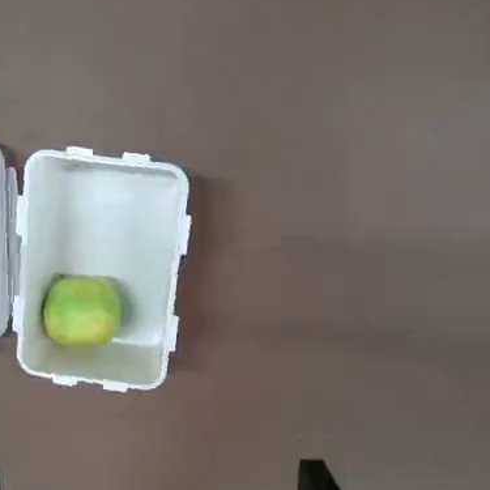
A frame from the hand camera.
- the green apple aperture needed (centimetres): 7.8
- the green apple distance to camera (centimetres): 51.0
